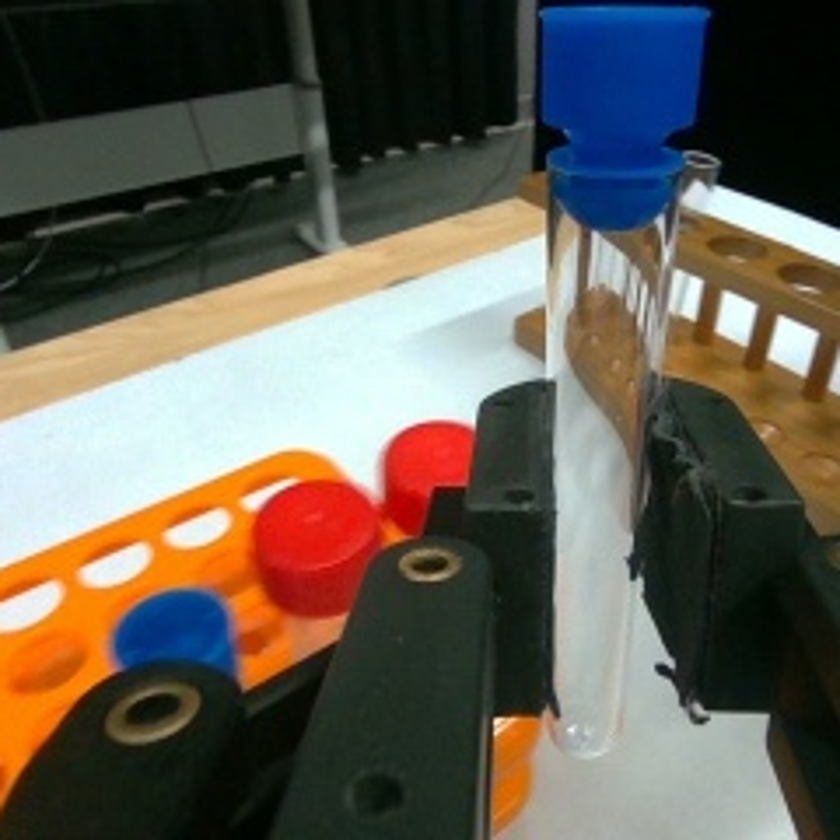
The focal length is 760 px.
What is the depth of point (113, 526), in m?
0.213
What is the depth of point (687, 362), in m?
0.349
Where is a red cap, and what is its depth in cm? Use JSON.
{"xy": [320, 516], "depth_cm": 11.9}
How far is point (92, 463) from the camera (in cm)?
30.7
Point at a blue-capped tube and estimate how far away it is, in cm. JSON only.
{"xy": [624, 50], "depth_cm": 6.1}
